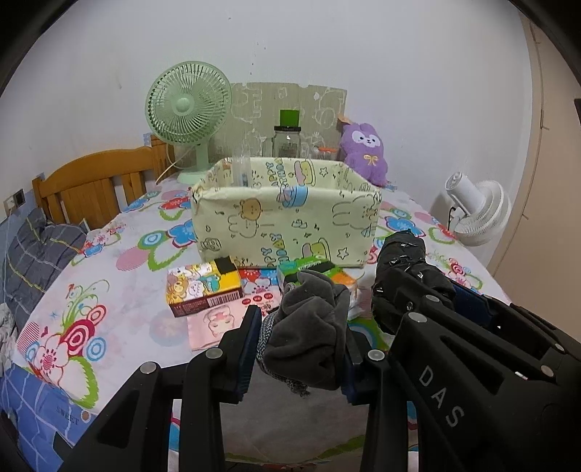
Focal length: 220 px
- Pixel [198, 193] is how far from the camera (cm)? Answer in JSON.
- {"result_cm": 18.8}
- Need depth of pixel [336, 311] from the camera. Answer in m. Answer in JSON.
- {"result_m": 0.091}
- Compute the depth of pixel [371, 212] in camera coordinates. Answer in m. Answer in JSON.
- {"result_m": 0.219}
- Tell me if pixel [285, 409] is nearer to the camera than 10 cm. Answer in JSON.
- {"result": false}
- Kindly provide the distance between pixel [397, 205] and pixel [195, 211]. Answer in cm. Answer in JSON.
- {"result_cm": 43.7}
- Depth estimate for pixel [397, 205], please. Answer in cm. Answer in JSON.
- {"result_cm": 46.8}
